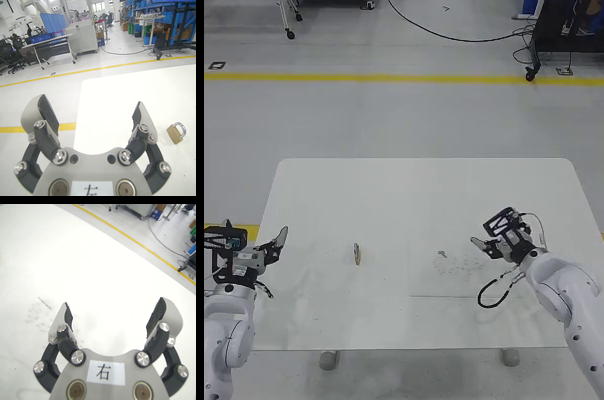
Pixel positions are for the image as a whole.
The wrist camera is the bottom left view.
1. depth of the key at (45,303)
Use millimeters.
About 224 mm
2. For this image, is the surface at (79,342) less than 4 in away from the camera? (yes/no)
No
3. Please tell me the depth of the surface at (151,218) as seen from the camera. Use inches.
About 98.8 in
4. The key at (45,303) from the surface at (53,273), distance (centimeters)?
About 8.8 cm
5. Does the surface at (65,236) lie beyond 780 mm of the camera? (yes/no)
No
